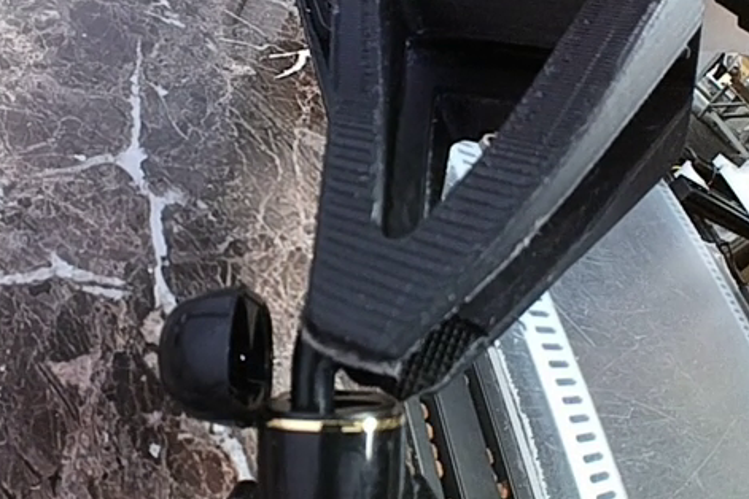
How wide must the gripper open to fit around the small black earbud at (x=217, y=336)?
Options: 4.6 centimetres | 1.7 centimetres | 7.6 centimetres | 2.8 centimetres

1.7 centimetres

